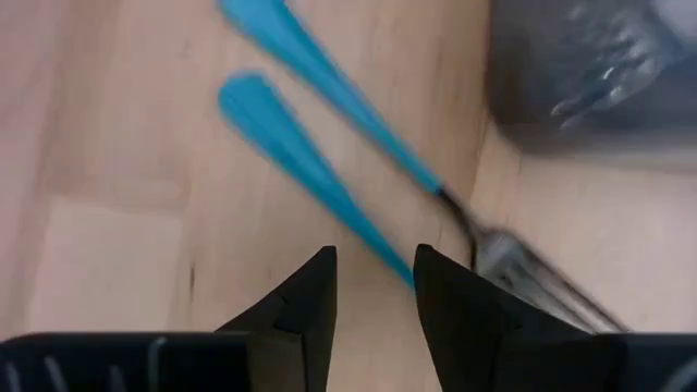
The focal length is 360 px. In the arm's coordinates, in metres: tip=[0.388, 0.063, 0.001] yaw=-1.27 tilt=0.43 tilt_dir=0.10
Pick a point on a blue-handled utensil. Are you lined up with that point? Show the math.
Blue-handled utensil: at (285, 142)
Going straight down, the gripper lands at: (375, 254)
Error right in the picture ≈ -0.030 m
Error up in the picture ≈ 0.036 m
Picture right, in the arm's axes = (cos(yaw), sin(yaw)) = (cos(-1.27), sin(-1.27)) = (0.296, -0.955)
Picture up, in the arm's axes = (-sin(yaw), cos(yaw)) = (0.955, 0.296)
Move = error right × picture right + error up × picture up = -0.030 × (0.296, -0.955) + 0.036 × (0.955, 0.296) = (0.025, 0.039) m
New position = tip + move = (0.388, 0.063) + (0.025, 0.039) = (0.413, 0.102) m
Distance to move = √(0.025² + 0.039²) = 0.046 m
Lined up (within 0.02 m)? 0.046 ≥ 0.02, so no
